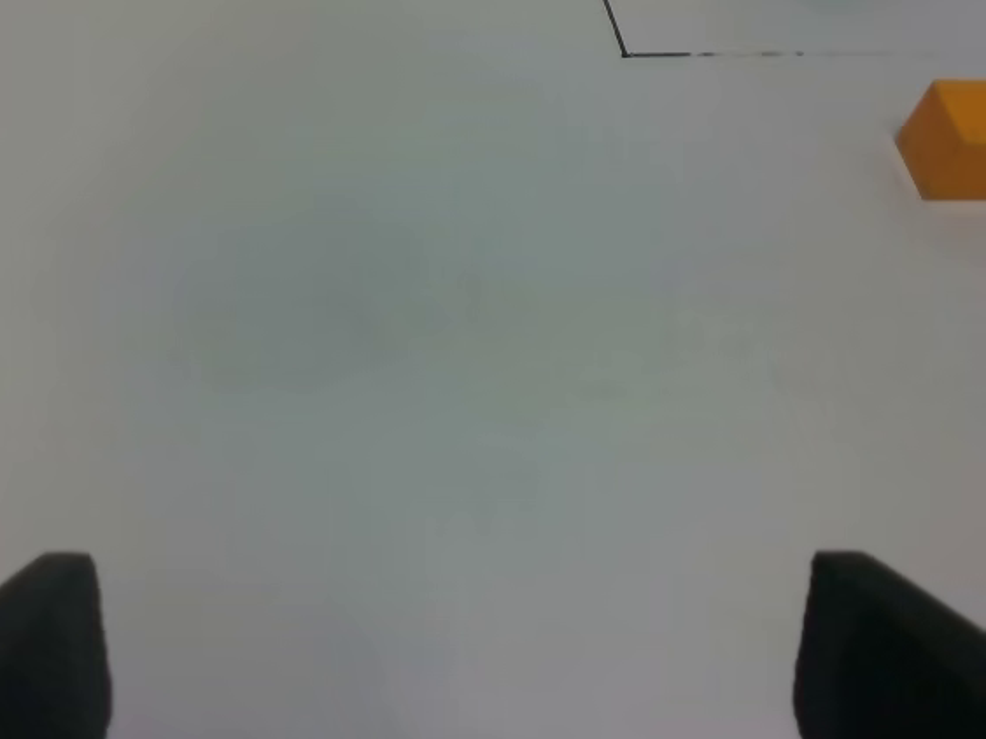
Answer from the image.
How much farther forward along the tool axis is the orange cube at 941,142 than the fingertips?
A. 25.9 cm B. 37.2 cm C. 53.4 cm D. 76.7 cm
B
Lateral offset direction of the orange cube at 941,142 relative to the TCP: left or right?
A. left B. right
B
